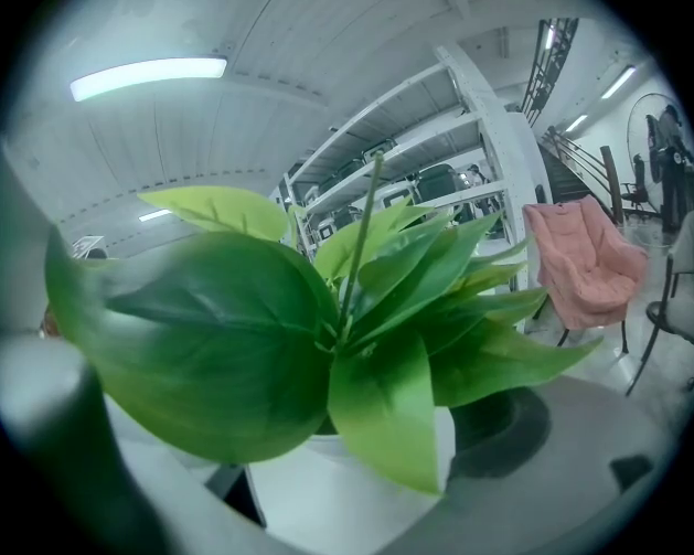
Taking the surface at (436, 168) as the reference, the surface at (361, 138) is farther away by 0.36 m.
Weighing the surface at (269, 187) against the surface at (444, 192) for camera distance, the nearer is the surface at (444, 192).
In this image, the depth of the surface at (347, 187) is roughly 1.36 m.
From where the picture was taken, the surface at (410, 126) is about 1.17 m away.
